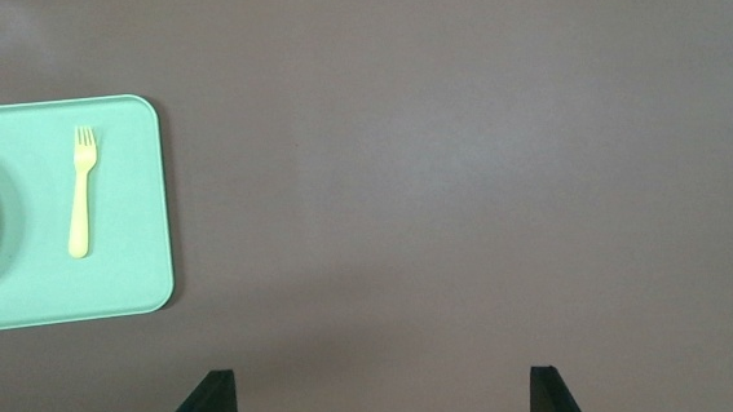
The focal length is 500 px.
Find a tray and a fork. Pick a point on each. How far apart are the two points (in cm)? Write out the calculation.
Tray: pixel (128, 270), depth ≈ 60.2 cm
Fork: pixel (83, 191), depth ≈ 60.0 cm
Gap across the image ≈ 11.0 cm
Depth gap = 60.2 - 60.0 = 0.2 cm
Total distance = √(gap across the image² + depth gap²) = √(11.0² + 0.2²) = 11.0 cm
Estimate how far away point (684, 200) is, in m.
0.651
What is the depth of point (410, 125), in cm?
63.2
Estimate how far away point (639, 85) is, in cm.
65.1
